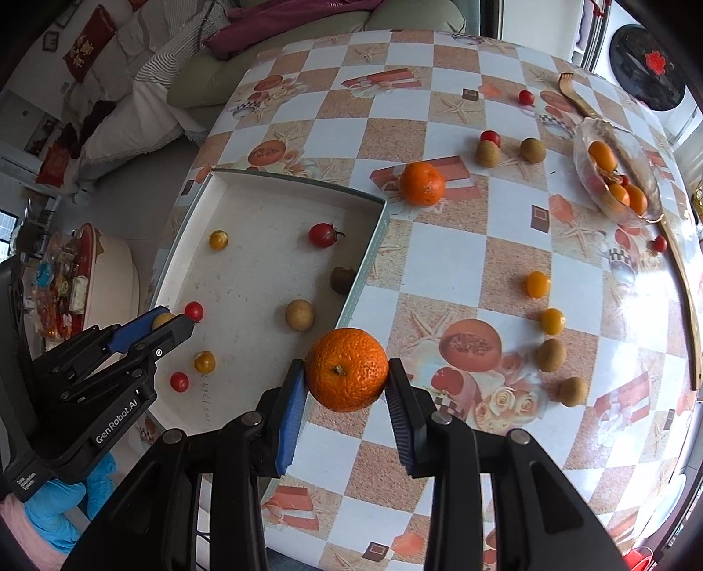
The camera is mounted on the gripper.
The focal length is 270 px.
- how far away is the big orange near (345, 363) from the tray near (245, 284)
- I'd say 7.3 in.
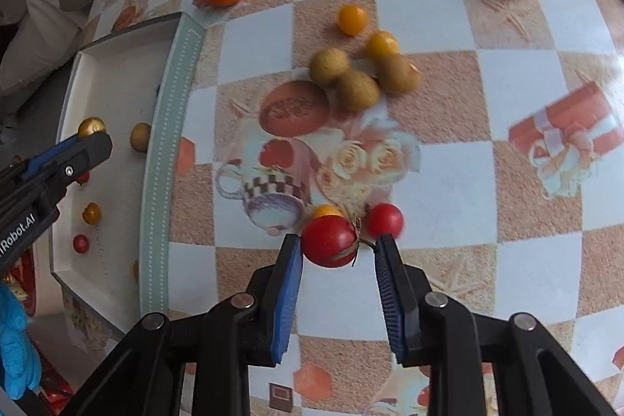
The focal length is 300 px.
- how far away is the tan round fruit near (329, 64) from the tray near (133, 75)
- I'd say 9.0 in.
